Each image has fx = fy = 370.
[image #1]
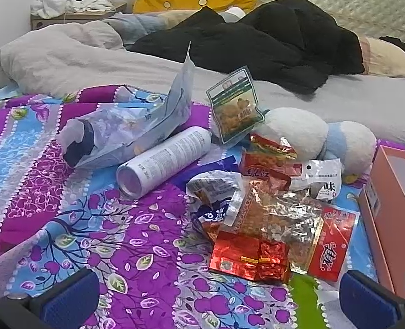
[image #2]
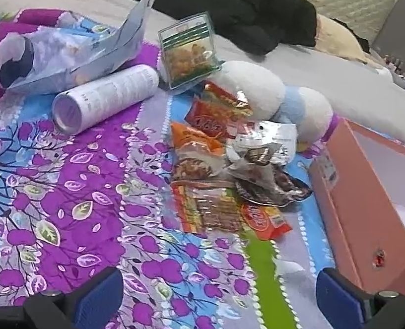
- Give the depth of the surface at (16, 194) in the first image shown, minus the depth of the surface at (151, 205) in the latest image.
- 4.2 inches.
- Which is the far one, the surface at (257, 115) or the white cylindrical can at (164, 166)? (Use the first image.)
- The surface at (257, 115).
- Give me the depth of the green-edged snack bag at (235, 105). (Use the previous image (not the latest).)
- 29.2 inches.
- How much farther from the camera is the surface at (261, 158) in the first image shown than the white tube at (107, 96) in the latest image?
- 5.4 inches.
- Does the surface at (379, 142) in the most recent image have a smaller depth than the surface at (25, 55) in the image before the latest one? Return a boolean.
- True
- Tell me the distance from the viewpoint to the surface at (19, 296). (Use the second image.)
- 10.3 inches.
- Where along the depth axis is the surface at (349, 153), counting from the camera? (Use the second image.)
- 20.3 inches.
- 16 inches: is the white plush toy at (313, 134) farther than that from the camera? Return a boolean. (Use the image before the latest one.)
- True
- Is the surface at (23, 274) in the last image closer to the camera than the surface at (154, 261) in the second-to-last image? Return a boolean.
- True
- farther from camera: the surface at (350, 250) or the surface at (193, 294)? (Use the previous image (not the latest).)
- The surface at (350, 250).
